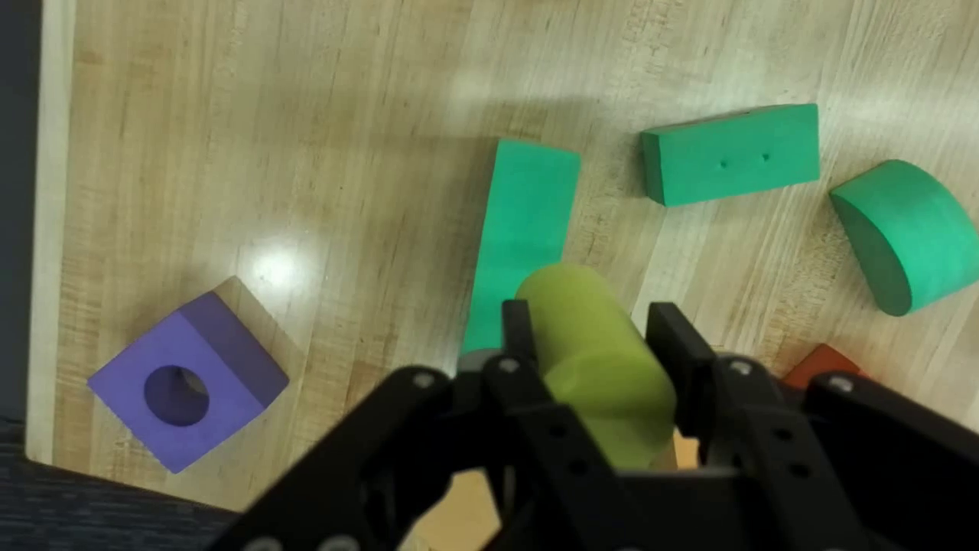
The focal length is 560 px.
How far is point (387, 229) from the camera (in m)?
0.332
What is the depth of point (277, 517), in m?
0.082
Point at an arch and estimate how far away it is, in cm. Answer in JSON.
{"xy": [528, 215], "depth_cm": 24.6}
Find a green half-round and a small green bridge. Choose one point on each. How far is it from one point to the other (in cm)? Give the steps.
Green half-round: at (905, 236), depth ≈ 27.6 cm
Small green bridge: at (735, 156), depth ≈ 27.4 cm
Gap in the image plane ≈ 9.4 cm
Depth gap = 27.6 − 27.4 = 0.2 cm
Straight-line distance = √(gap in the image plane² + depth gap²) = √(9.4² + 0.2²) = 9.4 cm
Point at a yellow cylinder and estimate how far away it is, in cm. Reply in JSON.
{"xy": [601, 343], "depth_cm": 14.6}
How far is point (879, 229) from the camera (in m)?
0.281
